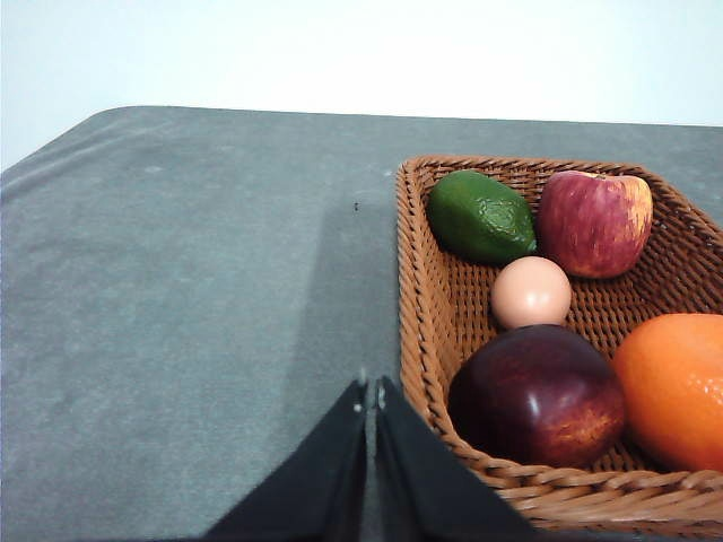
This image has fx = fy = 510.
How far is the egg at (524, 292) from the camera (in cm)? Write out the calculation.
True size ≈ 4.4 cm
Edges: (491, 295), (571, 288)
Apparent size = √((571 − 491)² + (295 − 288)²) = 80 px
Depth = focal length × true size / apparent size = 510 × 4.4 / 80 = 28.1 cm
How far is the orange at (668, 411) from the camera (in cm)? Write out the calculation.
True size ≈ 6.6 cm
Edges: (668, 314), (668, 464)
Apparent size = 464 − 314 = 150 px
Depth = focal length × true size / apparent size = 510 × 6.6 / 150 = 22.4 cm
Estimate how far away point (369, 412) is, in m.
0.113
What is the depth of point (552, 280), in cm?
29.0
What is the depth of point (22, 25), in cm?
65.1
